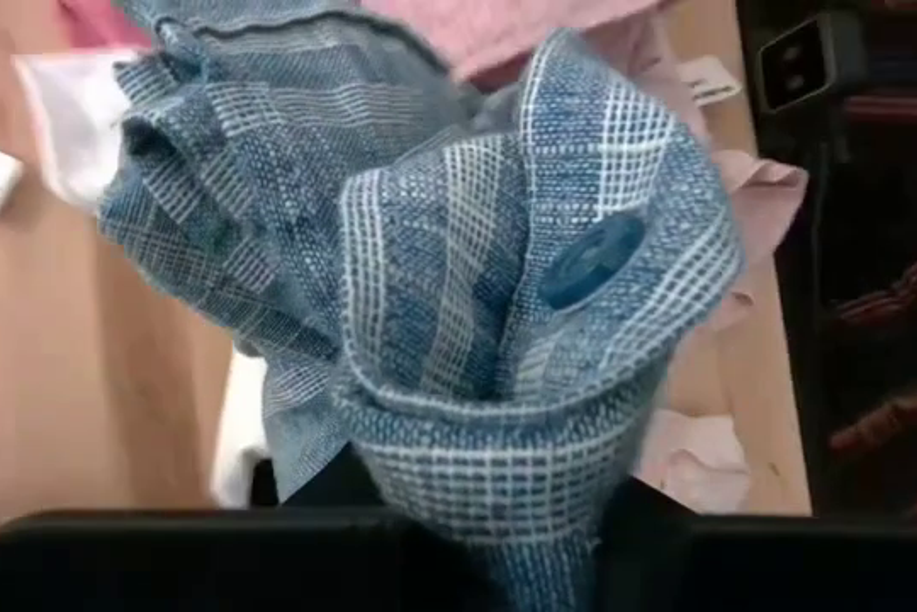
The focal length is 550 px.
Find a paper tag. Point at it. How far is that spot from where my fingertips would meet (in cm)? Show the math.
Where the fingertips would meet: pixel (450, 406), depth ≈ 11.0 cm
Paper tag: pixel (707, 77), depth ≈ 35.8 cm
Forward = object depth − fingertip depth = 35.8 − 11.0 = 24.8 cm
Right of the fingertips ≈ 19.2 cm
Down from the fingertips ≈ -17.2 cm
Distance = √(forward² + right² + down²) = √(24.8² + 19.2² + (-17.2)²) = 35.8 cm
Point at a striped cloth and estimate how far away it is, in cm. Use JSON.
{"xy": [442, 211], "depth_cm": 7.7}
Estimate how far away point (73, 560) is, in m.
0.035
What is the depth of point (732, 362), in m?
0.355
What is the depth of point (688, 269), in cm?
7.0
